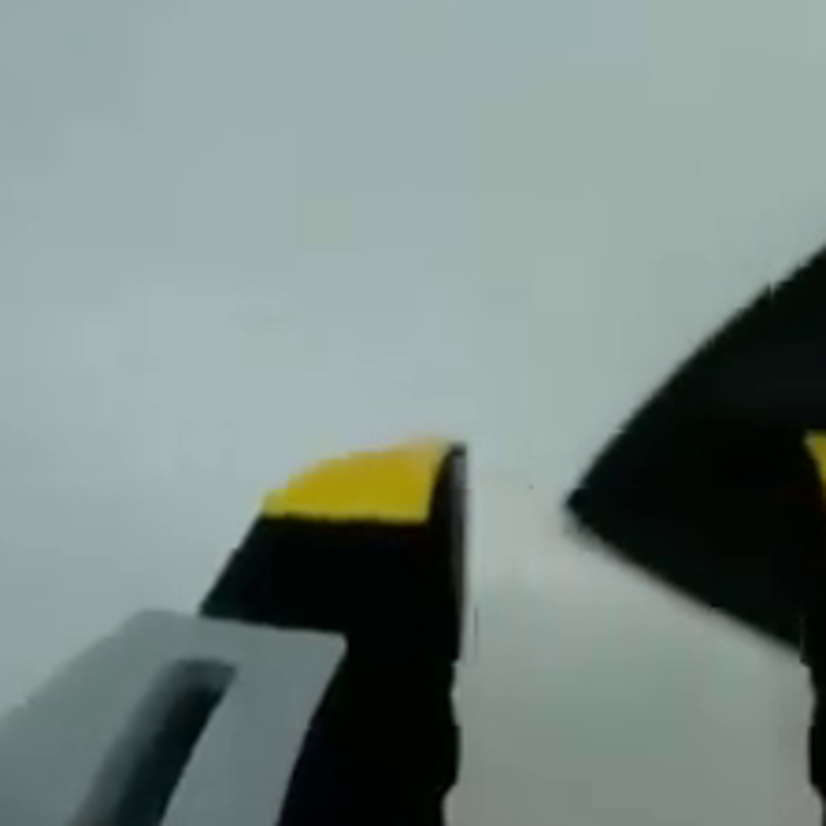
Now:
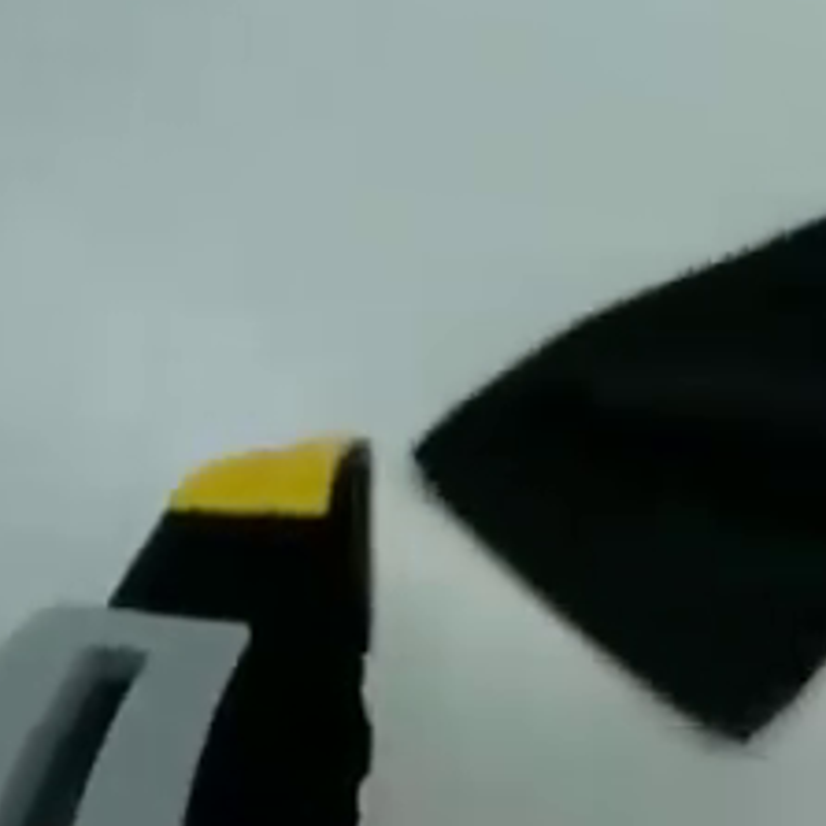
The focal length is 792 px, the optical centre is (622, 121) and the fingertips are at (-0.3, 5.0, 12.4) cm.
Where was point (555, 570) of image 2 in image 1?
[706, 577]
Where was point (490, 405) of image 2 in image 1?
[636, 432]
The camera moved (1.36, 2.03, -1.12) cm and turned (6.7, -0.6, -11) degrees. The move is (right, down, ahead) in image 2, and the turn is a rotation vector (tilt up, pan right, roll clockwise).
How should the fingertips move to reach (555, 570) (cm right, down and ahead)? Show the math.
Match in image 1: (706, 577)
Lens distortion: too large to triangulate
Depth by eye: about 13.5 cm
Right of the camera: about -1.3 cm
Down from the camera: about 8.7 cm
From the fingertips = (right, down, depth) - fingertips = (-1.3, 8.7, 13.5) - (-0.3, 5.0, 12.4) = (-1.0, 3.7, 1.1) cm
Between the fingers? no
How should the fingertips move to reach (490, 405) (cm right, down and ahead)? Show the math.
Match in image 1: (636, 432)
Lens distortion: large, but it mostly cancels out here
Without the rotation = (636, 432) rotated by (-6.7, 0.6, 11) degrees = (573, 541)
Shift in y = 541 - 405 = 136 px
Pixels from centre = 541 - 121 = 420 px
Depth = (focal length * move down - pixels from centre * move ahead) / shift = (792 * 2.03 - 420 * (-1.12)) / 136 = (1607.76 - (-470.4)) / 136 = 2078.16 / 136 = 15.3 cm
Right of the camera: about -2.7 cm
Down from the camera: about 5.8 cm
From the fingertips = (right, down, depth) - fingertips = (-2.7, 5.8, 15.3) - (-0.3, 5.0, 12.4) = (-2.4, 0.8, 2.9) cm
Between the fingers? no
